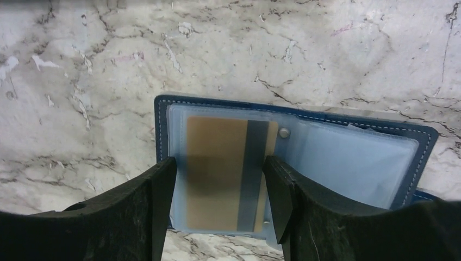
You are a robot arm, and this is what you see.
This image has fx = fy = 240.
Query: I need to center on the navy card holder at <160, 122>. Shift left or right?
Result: From what I can see, left.
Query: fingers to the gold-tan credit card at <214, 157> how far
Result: 0.5 cm.
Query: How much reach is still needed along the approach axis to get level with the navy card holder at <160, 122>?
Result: 2.0 cm.
